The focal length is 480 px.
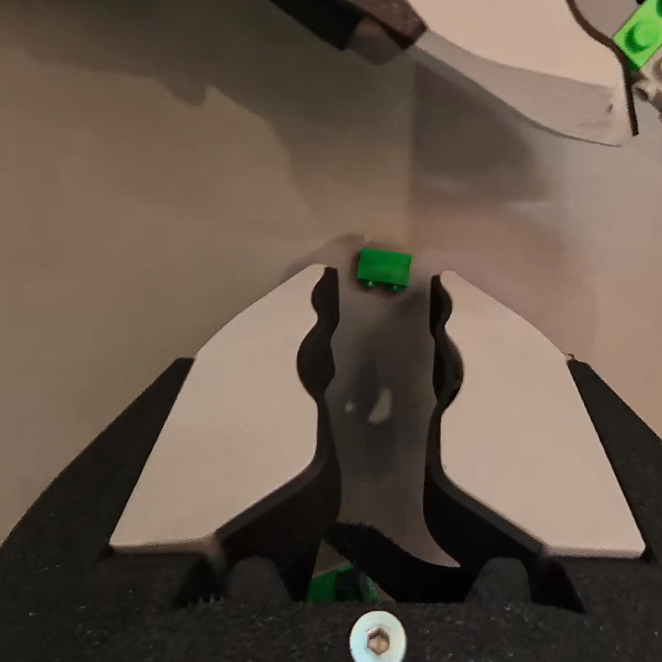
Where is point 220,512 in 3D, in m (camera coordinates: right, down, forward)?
(-0.014, 0.024, 0.069)

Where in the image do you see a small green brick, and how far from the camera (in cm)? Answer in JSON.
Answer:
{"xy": [384, 269], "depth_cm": 14.6}

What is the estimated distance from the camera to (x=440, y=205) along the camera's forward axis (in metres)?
0.15

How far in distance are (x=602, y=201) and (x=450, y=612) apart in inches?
5.47

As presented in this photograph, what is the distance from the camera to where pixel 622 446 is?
72mm

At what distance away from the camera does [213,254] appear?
0.530 feet

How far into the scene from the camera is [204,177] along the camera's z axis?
161mm

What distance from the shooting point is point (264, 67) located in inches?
6.20

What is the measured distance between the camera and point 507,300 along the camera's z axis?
0.15 meters

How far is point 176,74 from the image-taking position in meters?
0.16

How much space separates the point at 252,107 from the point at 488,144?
7.8cm

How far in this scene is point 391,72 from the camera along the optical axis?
15.2 cm

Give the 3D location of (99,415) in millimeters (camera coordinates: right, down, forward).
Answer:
(-73, 26, 168)
